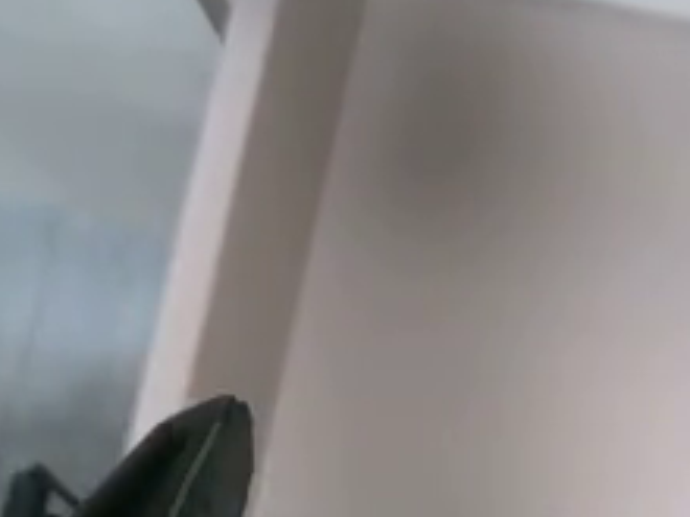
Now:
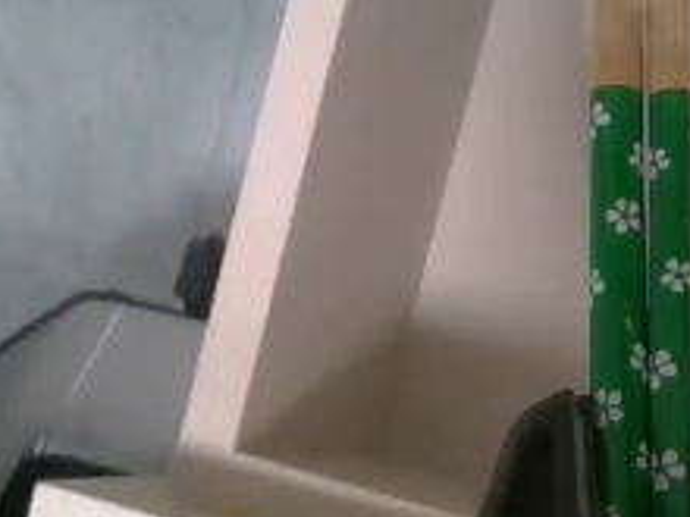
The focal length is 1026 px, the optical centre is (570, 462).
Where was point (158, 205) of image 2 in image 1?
out of view
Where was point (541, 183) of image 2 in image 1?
[344, 441]
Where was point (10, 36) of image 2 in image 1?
out of view
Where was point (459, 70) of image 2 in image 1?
[272, 359]
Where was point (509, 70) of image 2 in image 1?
[313, 352]
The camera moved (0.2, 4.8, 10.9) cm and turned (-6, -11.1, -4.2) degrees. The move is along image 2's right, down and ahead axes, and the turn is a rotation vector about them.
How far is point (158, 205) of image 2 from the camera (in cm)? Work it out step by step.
In image 1: out of view, so can't triangulate
Depth ≈ 87.2 cm
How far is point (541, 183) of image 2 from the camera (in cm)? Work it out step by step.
In image 1: (344, 441)
Lens distortion: small
With the camera's turn undone = (344, 441) rotated by (6, 11.1, 4.2) degrees = (551, 325)
Shift in y = 325 - 183 = 142 px
Pixels from centre = 325 - 462 = -137 px
Depth = (focal length × move down - pixels from centre × move ahead) / shift = (1026 × 4.8 - (-137) × 10.9) / 142 = (4924.8 - (-1493.3)) / 142 = 6418.1 / 142 = 45.2 cm
